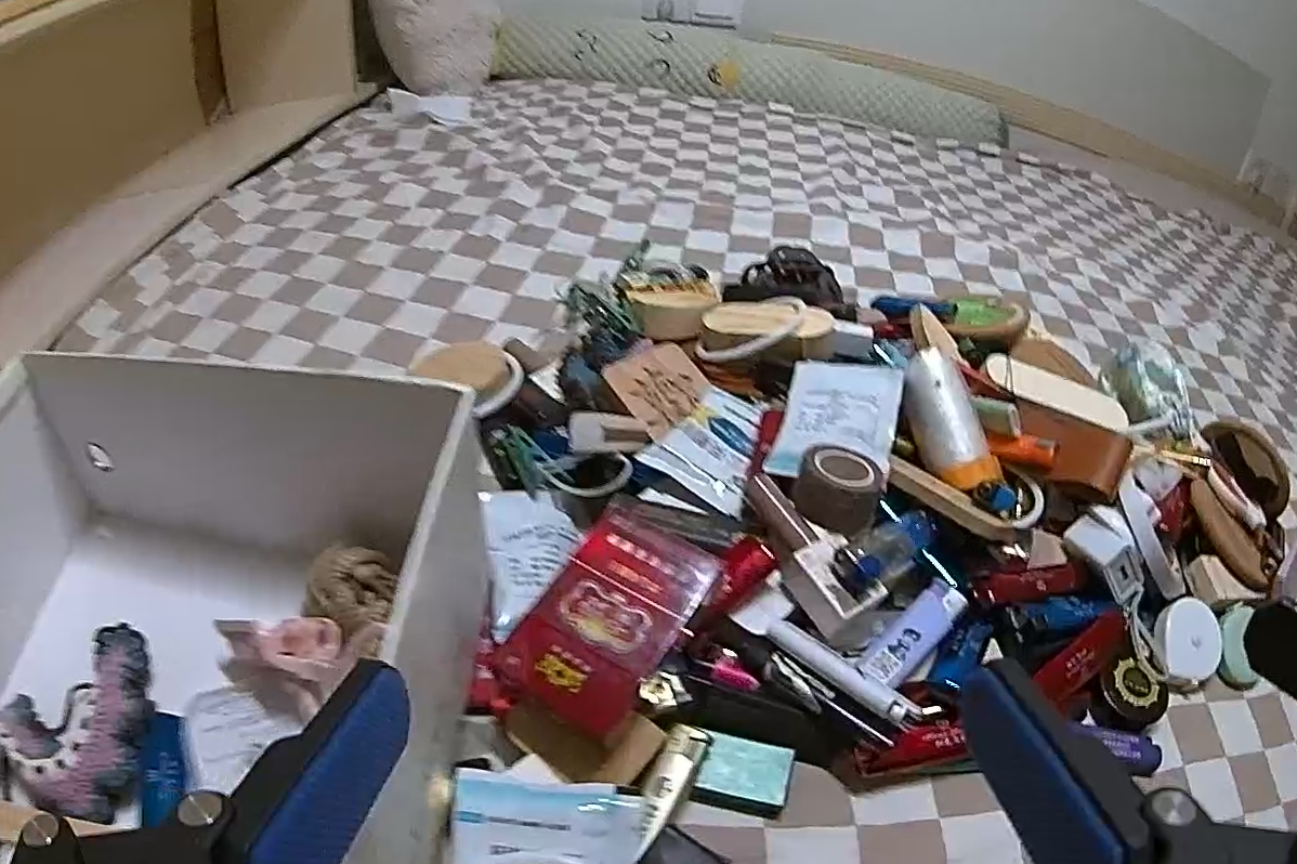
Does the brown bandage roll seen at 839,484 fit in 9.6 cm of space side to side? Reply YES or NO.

YES.

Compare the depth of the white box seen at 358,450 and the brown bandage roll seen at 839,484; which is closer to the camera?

Closer: the white box

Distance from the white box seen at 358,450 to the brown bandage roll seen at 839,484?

Around 21.1 cm, point to point.

